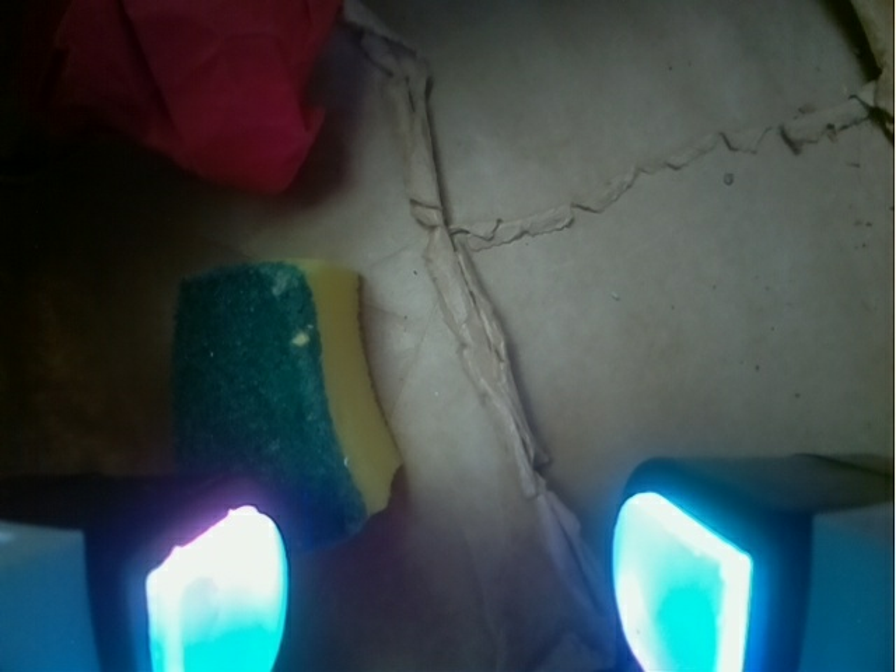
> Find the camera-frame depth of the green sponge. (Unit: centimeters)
Roughly 7.8 cm from the viewpoint.
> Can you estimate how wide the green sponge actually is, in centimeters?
3.8 cm or so.
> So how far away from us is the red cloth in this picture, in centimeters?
I'd say 6.9 cm.
